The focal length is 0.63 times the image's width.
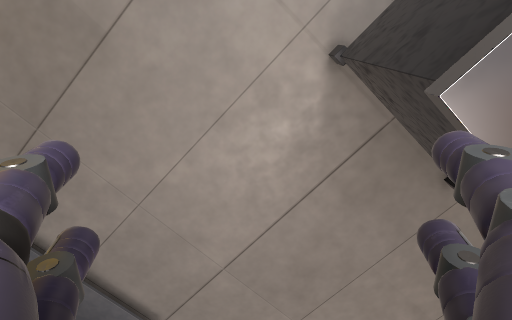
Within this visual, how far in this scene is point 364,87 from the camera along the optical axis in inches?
44.14

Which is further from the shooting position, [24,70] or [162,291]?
[162,291]

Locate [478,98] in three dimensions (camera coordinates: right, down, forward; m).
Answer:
(0.243, -0.067, 0.356)

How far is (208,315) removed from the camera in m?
1.49

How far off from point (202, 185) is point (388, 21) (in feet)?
2.71

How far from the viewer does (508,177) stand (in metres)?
0.09

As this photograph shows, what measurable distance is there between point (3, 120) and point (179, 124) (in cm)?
62.9

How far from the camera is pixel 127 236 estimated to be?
134.0cm

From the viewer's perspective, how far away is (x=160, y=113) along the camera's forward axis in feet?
3.79

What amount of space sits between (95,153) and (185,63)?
0.48 meters

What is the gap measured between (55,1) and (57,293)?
1.20m

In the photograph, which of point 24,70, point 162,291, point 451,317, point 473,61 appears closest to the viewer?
point 451,317

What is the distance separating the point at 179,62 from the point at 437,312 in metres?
1.54

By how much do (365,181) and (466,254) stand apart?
1.17m

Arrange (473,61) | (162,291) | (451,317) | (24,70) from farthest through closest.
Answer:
(162,291)
(24,70)
(473,61)
(451,317)

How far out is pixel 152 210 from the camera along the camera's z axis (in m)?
1.30

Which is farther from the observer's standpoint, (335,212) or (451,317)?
(335,212)

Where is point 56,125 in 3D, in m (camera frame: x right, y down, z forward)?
(-0.718, -0.124, 1.171)

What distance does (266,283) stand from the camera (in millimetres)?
1426

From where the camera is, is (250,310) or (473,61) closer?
(473,61)

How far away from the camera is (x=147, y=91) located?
1.13 metres

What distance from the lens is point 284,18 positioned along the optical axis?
1.04 m

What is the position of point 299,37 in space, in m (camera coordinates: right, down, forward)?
(0.142, -0.400, 1.063)
